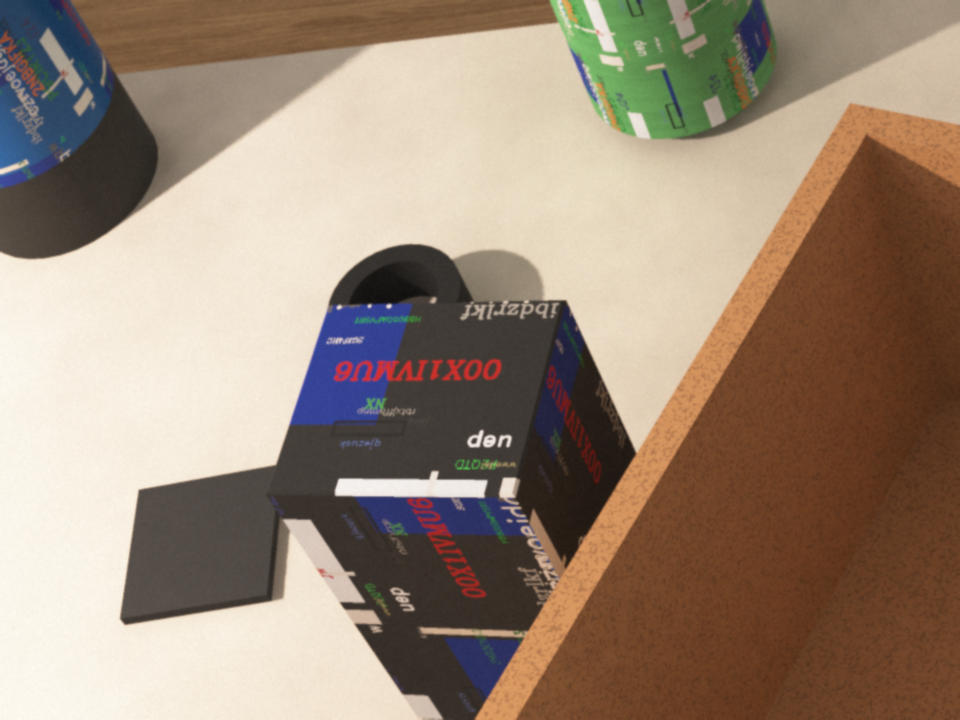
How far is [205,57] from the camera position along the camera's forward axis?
2175 millimetres

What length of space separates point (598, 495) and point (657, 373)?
4.63 inches

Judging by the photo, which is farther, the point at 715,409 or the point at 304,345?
the point at 304,345

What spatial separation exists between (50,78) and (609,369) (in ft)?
0.757

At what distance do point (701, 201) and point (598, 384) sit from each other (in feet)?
0.546

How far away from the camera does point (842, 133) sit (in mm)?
610

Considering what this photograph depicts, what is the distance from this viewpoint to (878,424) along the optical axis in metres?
0.660

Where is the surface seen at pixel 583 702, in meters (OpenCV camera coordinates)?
(0.025, 0.083, 0.555)

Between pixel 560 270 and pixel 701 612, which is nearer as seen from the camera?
pixel 701 612

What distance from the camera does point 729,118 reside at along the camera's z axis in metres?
0.788

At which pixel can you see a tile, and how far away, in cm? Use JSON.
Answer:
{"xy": [201, 547], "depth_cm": 74.8}

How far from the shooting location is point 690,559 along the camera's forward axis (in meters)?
0.583

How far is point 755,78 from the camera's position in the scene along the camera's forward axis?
2.579 feet

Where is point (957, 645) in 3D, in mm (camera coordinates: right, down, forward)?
(133, 79, 639)

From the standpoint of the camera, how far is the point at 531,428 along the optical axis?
1.910 feet

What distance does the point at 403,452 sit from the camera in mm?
590

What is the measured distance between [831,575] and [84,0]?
5.765ft
